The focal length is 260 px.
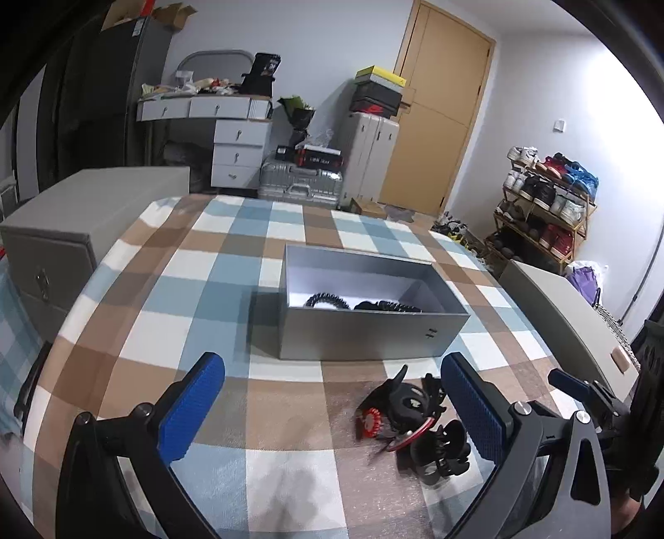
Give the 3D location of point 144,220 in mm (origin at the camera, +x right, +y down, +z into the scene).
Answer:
(-313, -104, 331)

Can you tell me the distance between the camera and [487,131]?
68.42 inches

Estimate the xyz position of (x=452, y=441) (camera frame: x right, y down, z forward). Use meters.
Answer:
(0.088, 0.116, 0.146)

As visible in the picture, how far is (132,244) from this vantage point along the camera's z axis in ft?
0.95

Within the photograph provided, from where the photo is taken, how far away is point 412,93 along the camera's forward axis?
5.376ft

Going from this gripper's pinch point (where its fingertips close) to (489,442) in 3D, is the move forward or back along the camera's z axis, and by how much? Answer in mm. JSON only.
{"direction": "back", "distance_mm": 72}

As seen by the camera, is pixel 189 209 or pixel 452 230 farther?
pixel 452 230

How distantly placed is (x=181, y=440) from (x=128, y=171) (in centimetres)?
65.4

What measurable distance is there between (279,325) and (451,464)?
18.8cm

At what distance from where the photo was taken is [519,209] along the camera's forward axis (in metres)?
1.31

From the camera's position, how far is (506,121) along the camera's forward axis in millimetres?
1487

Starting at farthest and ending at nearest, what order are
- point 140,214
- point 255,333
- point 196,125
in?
point 196,125, point 140,214, point 255,333

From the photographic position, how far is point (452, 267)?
1.538ft

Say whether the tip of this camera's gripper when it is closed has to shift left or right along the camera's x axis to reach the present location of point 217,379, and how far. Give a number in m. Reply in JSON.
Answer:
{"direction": "left", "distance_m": 0.050}

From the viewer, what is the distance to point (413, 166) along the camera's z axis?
207.7 cm

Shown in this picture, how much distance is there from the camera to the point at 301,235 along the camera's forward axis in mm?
422

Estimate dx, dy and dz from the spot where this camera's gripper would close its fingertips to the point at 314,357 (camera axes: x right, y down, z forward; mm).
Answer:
(-16, 32, 92)

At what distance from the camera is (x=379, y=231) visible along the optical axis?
520mm

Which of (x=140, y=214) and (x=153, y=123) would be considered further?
(x=153, y=123)

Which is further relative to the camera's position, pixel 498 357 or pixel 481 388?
pixel 498 357

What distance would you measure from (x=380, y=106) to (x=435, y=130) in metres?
0.79

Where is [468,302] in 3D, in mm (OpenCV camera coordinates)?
(222, 31, 375)

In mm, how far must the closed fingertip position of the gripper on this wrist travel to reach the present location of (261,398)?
94

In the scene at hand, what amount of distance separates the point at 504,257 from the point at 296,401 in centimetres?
168.5

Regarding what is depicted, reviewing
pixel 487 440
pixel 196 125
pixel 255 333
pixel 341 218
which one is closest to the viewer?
pixel 487 440

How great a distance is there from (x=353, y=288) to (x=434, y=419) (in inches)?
7.02

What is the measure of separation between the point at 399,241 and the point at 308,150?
103.9 centimetres
